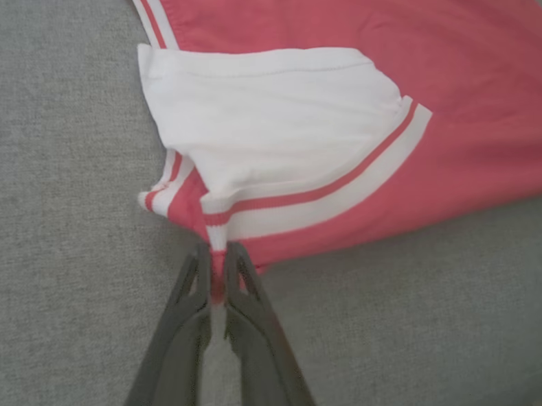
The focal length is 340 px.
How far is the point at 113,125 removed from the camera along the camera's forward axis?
147 mm

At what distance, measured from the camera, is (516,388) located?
20.2 centimetres

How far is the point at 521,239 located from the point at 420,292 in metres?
0.094

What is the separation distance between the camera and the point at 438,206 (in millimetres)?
181

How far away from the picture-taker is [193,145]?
141 mm

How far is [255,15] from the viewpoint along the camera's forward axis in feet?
0.672

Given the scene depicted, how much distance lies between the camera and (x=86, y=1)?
6.76 inches

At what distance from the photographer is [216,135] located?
0.150 metres

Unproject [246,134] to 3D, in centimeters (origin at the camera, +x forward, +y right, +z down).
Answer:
(15.5, -1.2, -3.1)

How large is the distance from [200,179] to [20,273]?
78 millimetres

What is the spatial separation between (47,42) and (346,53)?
165 millimetres

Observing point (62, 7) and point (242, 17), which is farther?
point (242, 17)

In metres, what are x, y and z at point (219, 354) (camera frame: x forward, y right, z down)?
(0.134, -0.021, 0.063)

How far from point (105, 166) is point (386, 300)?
0.150m

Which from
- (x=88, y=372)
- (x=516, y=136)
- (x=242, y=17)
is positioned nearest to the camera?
(x=88, y=372)

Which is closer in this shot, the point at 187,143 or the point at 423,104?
the point at 187,143

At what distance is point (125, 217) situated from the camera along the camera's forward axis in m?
0.135

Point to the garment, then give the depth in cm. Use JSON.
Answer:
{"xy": [259, 113], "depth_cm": 16.7}
